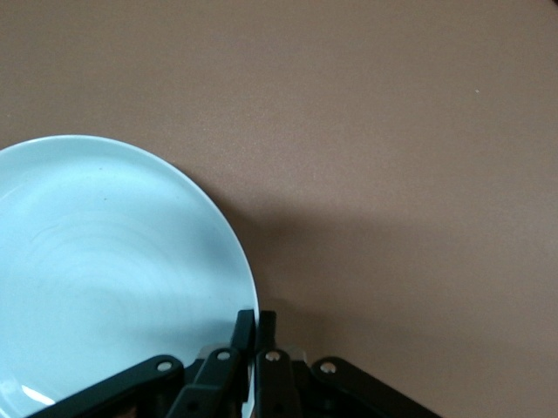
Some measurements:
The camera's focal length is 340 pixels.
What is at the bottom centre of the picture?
A black gripper
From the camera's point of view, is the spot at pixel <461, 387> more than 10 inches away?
No
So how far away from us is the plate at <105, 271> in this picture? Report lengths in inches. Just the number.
7.4
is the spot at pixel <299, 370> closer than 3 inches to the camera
No
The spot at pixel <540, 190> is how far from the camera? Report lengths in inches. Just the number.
7.6
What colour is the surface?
The surface is brown.
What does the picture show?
A black robot gripper is at the rim of a pale plate on a plain brown surface.
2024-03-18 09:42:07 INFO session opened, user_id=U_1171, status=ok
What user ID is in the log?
The user ID in the log is U_1171.
